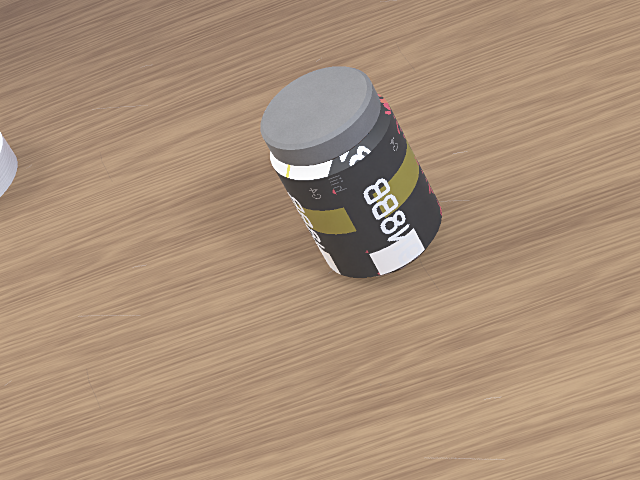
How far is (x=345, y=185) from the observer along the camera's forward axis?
1.160 m

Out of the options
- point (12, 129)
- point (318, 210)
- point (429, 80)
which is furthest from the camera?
point (12, 129)

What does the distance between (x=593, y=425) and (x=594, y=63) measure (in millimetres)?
264

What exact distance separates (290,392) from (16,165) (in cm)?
32.3

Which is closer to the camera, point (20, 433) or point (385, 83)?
point (20, 433)

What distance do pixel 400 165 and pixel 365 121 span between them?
0.035 meters

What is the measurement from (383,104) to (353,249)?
75 mm

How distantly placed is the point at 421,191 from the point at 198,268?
5.85 inches

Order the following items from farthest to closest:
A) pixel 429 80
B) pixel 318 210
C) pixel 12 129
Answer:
pixel 12 129
pixel 429 80
pixel 318 210

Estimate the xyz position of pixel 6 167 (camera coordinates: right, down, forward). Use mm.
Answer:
(-187, -43, 1406)

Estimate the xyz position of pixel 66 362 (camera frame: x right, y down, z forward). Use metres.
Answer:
(-0.135, 0.065, 1.262)

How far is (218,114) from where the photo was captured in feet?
4.504

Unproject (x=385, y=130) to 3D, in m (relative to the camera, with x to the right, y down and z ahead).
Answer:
(0.032, -0.054, 1.163)

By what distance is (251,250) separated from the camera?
4.156 ft

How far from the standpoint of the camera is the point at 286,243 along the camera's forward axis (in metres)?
1.259

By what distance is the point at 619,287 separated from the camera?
44.44 inches

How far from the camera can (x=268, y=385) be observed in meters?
1.181

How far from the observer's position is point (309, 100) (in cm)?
117.3

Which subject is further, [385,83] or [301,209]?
[385,83]

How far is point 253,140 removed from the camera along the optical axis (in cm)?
134.0

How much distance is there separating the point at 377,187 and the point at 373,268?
5.0cm

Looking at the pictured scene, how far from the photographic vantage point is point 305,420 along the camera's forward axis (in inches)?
45.32
